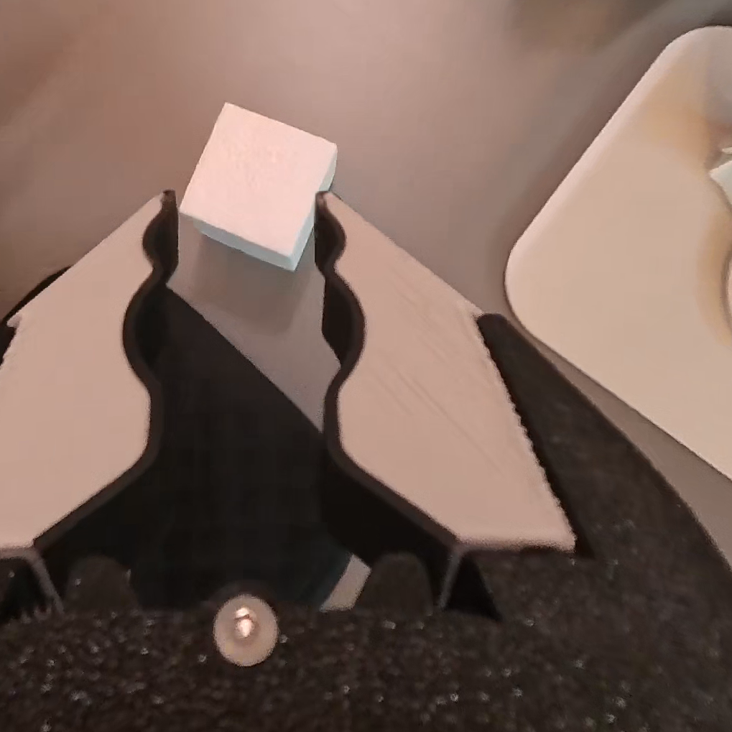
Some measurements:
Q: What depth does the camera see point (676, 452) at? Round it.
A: 28 cm
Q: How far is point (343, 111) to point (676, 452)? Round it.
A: 21 cm
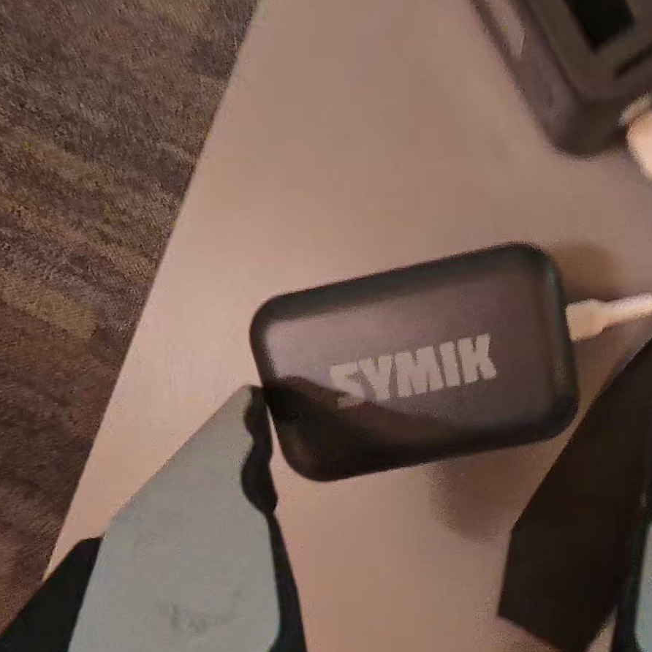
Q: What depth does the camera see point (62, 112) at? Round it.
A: 110 cm
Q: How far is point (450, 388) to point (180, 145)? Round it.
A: 99 cm
